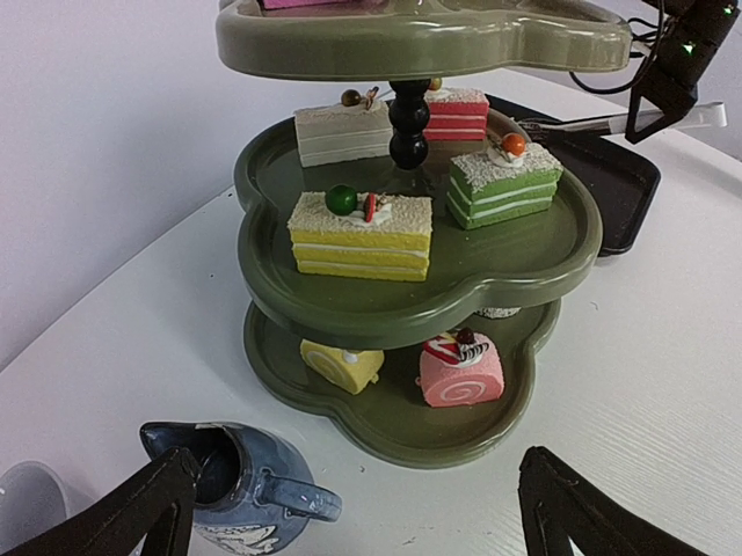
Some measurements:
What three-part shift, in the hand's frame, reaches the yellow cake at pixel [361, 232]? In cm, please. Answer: 0.1 cm to the right, 2.9 cm up and 10.3 cm forward in the gripper frame.
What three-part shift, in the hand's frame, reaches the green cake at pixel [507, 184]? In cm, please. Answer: 7.9 cm to the right, 4.5 cm up and 13.7 cm forward in the gripper frame.
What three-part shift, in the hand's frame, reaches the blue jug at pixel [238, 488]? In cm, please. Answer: 6.3 cm to the left, 9.1 cm down and 5.1 cm forward in the gripper frame.
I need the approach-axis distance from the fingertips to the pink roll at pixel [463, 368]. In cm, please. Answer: It's 13.5 cm.
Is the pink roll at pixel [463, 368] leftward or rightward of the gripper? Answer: The pink roll at pixel [463, 368]? right.
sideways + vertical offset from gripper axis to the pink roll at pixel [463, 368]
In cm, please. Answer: To line the gripper up with the pink roll at pixel [463, 368] in its own frame, it should move 6.8 cm to the right and 7.5 cm down.
